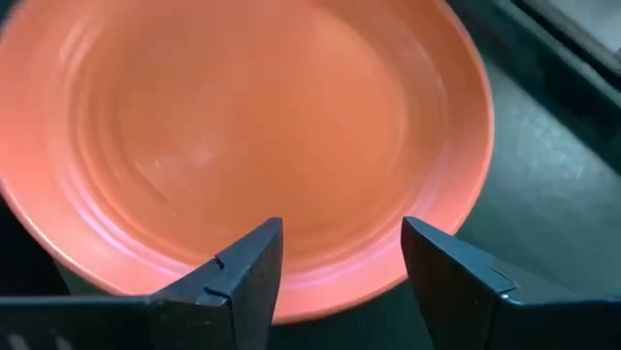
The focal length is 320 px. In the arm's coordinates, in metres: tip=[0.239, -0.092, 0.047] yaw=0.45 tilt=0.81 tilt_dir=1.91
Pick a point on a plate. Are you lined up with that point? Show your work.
Plate: at (208, 116)
Going straight down, the gripper lands at: (327, 254)
Gap right in the picture ≈ -0.066 m
Gap up in the picture ≈ 0.076 m
Picture right, in the arm's axes = (cos(yaw), sin(yaw)) = (cos(0.45), sin(0.45)) = (0.900, 0.435)
Picture up, in the arm's axes = (-sin(yaw), cos(yaw)) = (-0.435, 0.900)
Move = gap right × picture right + gap up × picture up = -0.066 × (0.900, 0.435) + 0.076 × (-0.435, 0.900) = (-0.092, 0.040) m
Goal = tip + move = (0.239, -0.092) + (-0.092, 0.040) = (0.147, -0.052) m
Length of the move = √((-0.092)² + 0.040²) = 0.100 m
Lined up (within 0.02 m)? 0.100 ≥ 0.02, so no
